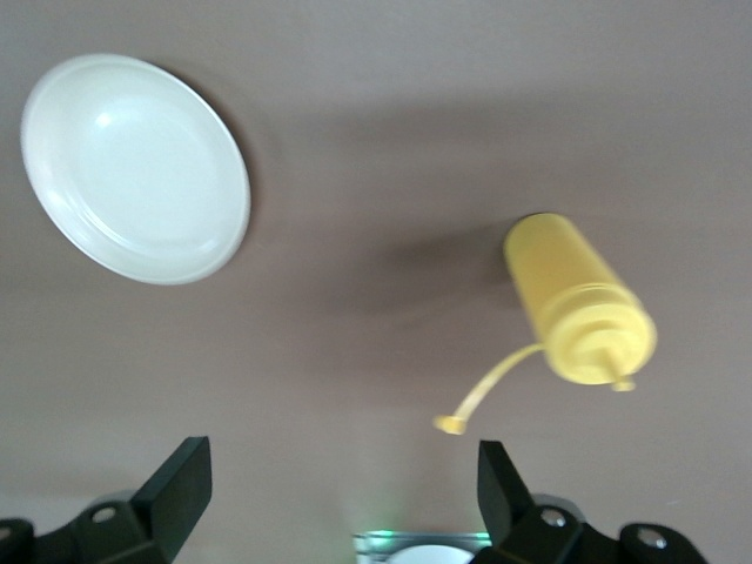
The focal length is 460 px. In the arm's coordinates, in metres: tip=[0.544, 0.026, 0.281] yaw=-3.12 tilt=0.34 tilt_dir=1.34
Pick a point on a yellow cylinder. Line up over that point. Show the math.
Yellow cylinder: at (593, 328)
Spot straight below the gripper: (390, 214)
Offset right in the image: about 0.129 m
Offset up in the image: about -0.016 m
Image right, in the arm's axes = (cos(yaw), sin(yaw)) = (cos(-3.12), sin(-3.12)) = (-1.000, -0.022)
Image up, in the arm's axes = (-sin(yaw), cos(yaw)) = (0.022, -1.000)
Move = offset right * image right + offset up * image up = 0.129 * (-1.000, -0.022) + (-0.016) * (0.022, -1.000) = (-0.129, 0.013) m
New position = tip + move = (0.544, 0.026) + (-0.129, 0.013) = (0.415, 0.039) m
Distance to move = sqrt((-0.129)^2 + 0.013^2) = 0.130 m
Lined up to begin with (within 0.02 m)? 0.130 >= 0.02, so no
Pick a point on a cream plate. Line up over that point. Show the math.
Cream plate: at (136, 169)
Spot straight below the gripper: (390, 214)
Offset right in the image: about -0.232 m
Offset up in the image: about 0.043 m
Image right, in the arm's axes = (cos(yaw), sin(yaw)) = (cos(-3.12), sin(-3.12)) = (-1.000, -0.022)
Image up, in the arm's axes = (-sin(yaw), cos(yaw)) = (0.022, -1.000)
Move = offset right * image right + offset up * image up = -0.232 * (-1.000, -0.022) + 0.043 * (0.022, -1.000) = (0.233, -0.038) m
New position = tip + move = (0.544, 0.026) + (0.233, -0.038) = (0.777, -0.012) m
Distance to move = sqrt(0.233^2 + (-0.038)^2) = 0.236 m
Lined up to begin with (within 0.02 m)? 0.236 >= 0.02, so no
